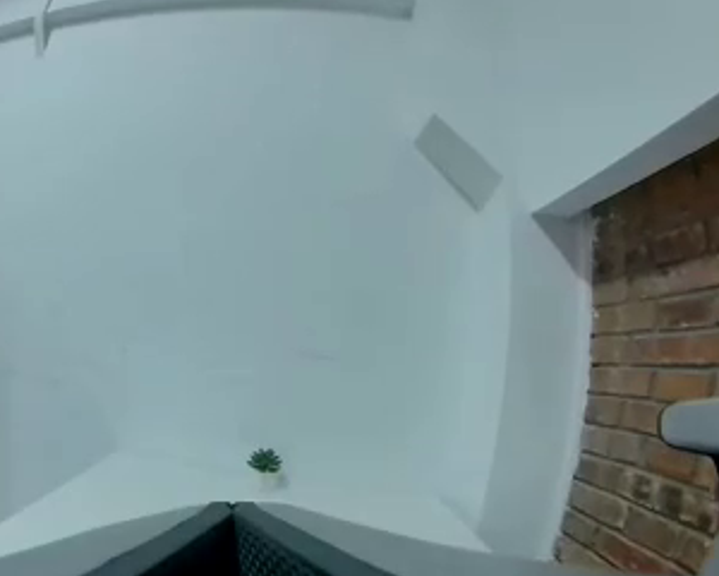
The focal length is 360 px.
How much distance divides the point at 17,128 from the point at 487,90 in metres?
1.322

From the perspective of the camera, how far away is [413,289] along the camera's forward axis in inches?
35.05

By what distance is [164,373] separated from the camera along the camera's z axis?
2.410 feet

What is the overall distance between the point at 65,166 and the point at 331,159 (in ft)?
2.410

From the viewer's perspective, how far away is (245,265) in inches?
32.24

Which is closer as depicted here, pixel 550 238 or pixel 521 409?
pixel 521 409

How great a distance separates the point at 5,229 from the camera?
0.695m

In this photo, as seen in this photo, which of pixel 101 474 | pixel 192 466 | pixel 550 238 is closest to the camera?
pixel 101 474

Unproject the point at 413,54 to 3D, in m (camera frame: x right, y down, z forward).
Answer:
(0.192, -0.672, 1.024)

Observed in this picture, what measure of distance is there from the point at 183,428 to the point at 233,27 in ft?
3.751

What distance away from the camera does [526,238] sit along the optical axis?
2.636 ft

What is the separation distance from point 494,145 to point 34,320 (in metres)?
1.206

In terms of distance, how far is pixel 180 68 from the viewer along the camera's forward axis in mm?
882

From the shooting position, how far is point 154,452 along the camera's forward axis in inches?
27.37

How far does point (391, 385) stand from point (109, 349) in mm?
685

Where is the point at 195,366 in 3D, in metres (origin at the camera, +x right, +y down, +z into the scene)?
(-0.367, 0.179, 0.754)

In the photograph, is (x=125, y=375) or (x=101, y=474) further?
(x=125, y=375)

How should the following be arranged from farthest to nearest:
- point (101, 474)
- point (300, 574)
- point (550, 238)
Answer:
point (550, 238) > point (101, 474) > point (300, 574)

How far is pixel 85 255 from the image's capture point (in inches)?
29.03

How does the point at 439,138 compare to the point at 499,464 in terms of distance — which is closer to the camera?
the point at 499,464

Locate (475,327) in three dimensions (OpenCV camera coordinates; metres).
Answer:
(0.275, 0.089, 0.892)

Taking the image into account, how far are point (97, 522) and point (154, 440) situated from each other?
1.162 feet

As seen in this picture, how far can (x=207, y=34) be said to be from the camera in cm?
91.7
